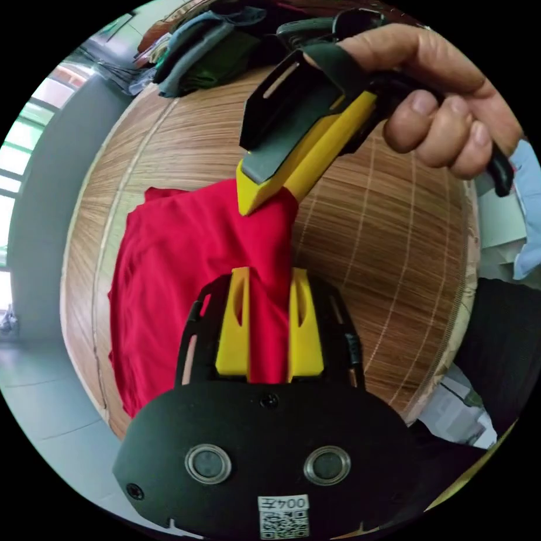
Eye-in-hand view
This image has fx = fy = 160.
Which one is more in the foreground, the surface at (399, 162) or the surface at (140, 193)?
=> The surface at (399, 162).
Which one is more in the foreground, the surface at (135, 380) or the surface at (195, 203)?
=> The surface at (195, 203).
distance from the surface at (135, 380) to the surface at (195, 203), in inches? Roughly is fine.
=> approx 16 in
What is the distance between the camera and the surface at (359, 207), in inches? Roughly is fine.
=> That's 7 in.
